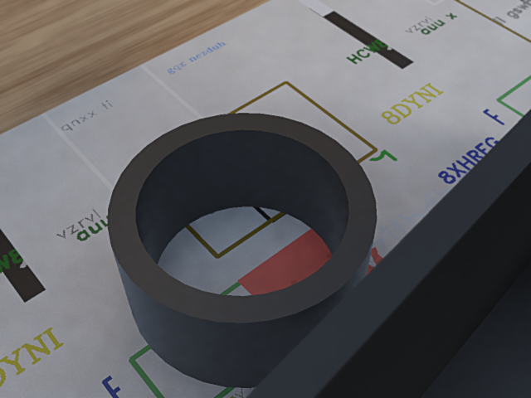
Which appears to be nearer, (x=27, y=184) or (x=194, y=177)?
(x=194, y=177)

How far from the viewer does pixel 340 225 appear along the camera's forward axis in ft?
0.854

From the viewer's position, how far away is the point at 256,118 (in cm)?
26.8

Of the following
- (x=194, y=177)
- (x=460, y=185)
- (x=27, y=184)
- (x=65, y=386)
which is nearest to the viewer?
(x=460, y=185)

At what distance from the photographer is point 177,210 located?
0.922ft

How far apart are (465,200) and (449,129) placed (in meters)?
0.194

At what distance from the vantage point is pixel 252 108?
34.2 centimetres

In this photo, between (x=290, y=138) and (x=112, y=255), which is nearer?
(x=290, y=138)

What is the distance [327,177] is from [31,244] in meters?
0.131

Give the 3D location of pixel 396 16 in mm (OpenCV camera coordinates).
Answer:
(76, -107, 392)

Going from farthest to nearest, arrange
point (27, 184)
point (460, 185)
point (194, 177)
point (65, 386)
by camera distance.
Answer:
point (27, 184) → point (194, 177) → point (65, 386) → point (460, 185)

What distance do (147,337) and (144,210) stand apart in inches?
1.87

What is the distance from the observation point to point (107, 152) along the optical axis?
1.059 ft

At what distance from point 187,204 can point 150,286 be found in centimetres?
7.2

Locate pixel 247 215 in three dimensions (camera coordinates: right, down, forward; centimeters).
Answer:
(-0.8, 0.8, 29.7)

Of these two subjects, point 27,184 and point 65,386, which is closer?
point 65,386

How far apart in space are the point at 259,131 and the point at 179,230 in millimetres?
60

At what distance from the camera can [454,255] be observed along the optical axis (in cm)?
14.6

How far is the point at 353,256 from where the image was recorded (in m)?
0.225

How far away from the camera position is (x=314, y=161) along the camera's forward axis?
0.854ft

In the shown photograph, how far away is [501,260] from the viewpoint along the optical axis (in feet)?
0.680

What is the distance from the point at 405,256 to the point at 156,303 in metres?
0.104

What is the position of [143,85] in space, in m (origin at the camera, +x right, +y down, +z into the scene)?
(-0.065, -0.060, 0.354)
